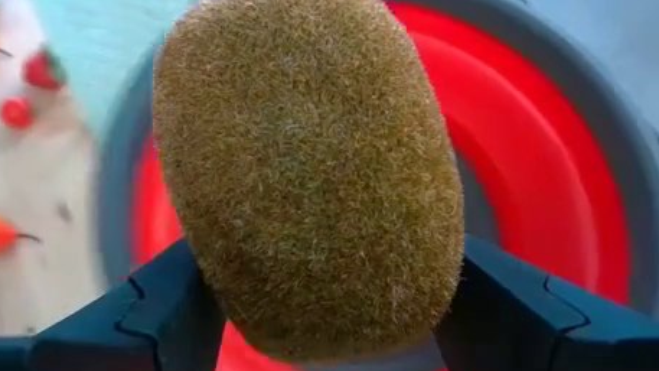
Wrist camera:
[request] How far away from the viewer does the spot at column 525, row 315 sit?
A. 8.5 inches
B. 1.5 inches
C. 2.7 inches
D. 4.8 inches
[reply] C.
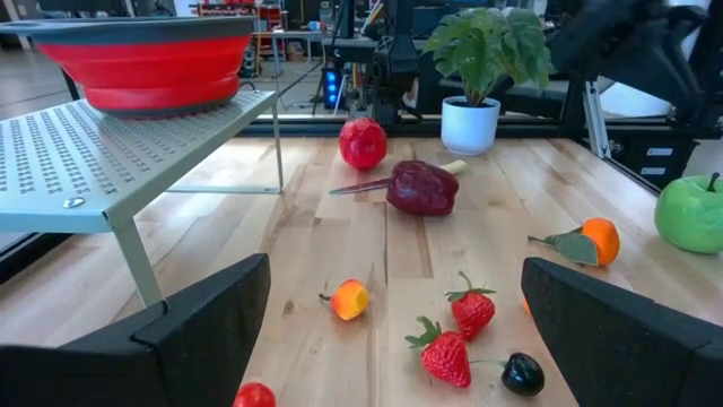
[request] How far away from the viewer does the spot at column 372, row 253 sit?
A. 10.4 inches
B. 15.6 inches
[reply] B.
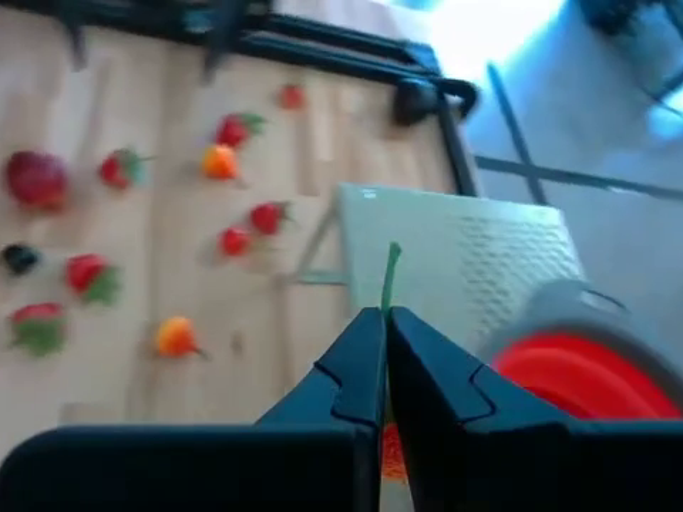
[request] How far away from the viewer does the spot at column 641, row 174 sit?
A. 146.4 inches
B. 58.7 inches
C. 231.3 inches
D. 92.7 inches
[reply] D.
